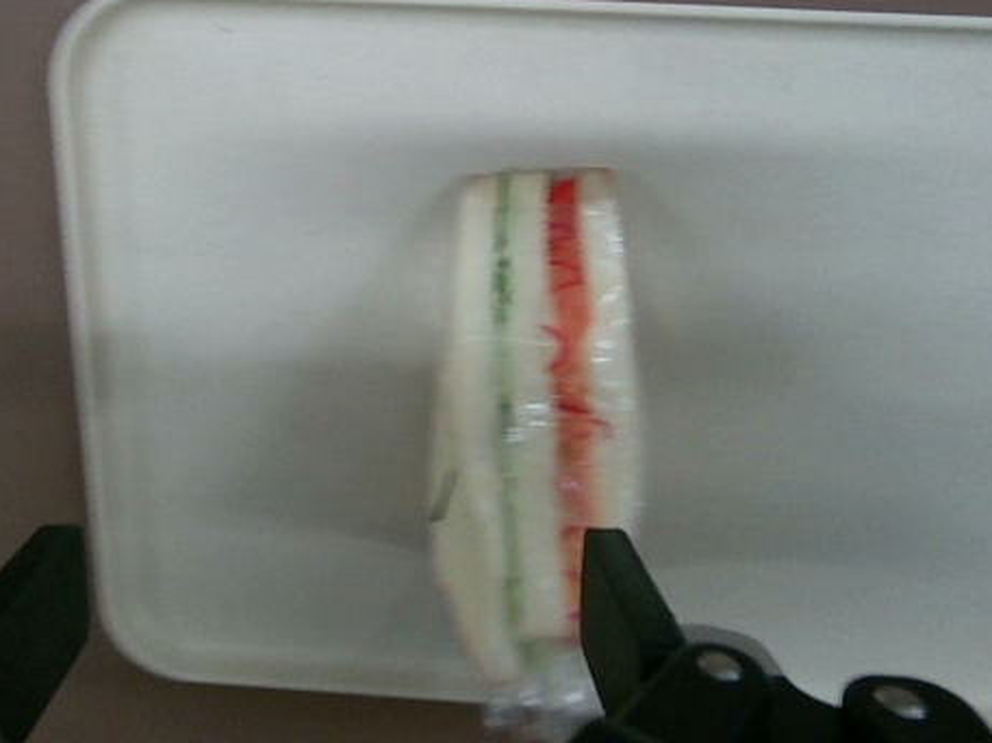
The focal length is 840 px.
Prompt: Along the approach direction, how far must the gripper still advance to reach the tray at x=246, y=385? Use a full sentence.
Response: Moving straight along its axis, the tool tip reaches the level of the tray at x=246, y=385 after 140 mm.

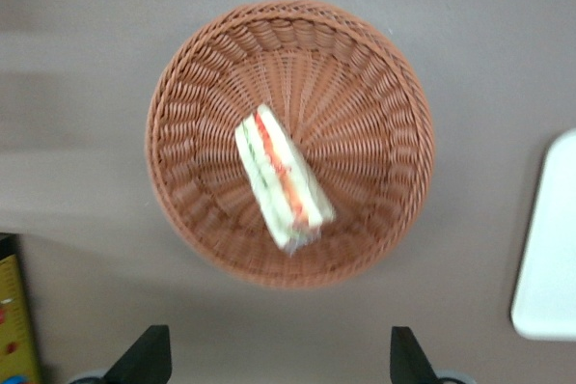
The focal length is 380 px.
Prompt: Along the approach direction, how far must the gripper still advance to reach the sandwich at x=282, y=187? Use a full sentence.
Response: Moving straight along its axis, the tool tip reaches the level of the sandwich at x=282, y=187 after 188 mm.

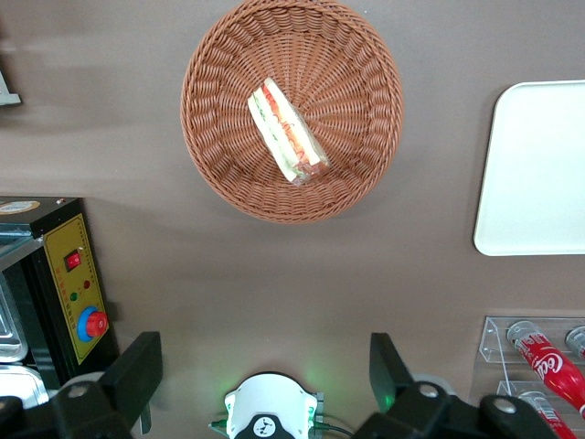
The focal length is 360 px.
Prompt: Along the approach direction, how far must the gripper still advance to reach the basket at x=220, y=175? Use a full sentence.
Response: Moving straight along its axis, the tool tip reaches the level of the basket after 367 mm.

